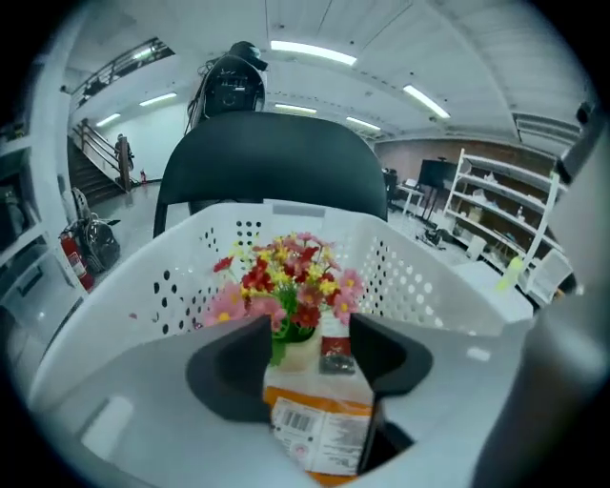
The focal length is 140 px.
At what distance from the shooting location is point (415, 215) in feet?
12.274

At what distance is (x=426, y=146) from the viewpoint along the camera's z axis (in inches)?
124.49

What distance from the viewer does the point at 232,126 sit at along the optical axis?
205 millimetres

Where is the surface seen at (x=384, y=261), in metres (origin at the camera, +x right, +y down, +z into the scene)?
(0.107, 0.026, 0.193)

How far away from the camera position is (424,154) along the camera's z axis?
10.767 feet

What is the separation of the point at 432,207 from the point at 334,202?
443.6 cm

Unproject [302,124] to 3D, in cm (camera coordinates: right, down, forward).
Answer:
(-1.5, -23.4, 23.5)

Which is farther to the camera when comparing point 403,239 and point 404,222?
point 404,222

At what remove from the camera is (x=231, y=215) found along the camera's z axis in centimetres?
19.3

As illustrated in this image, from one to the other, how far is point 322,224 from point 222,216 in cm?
15.1

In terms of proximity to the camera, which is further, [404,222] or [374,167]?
[404,222]

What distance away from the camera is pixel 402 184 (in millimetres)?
4028

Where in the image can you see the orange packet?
(319, 434)

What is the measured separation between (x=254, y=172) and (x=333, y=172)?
0.141 meters

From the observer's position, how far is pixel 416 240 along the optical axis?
6.526 ft

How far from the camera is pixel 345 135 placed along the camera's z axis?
0.825 feet

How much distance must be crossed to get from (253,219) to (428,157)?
5296mm

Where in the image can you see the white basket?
[182,272]

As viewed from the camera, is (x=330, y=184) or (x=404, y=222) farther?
(x=404, y=222)
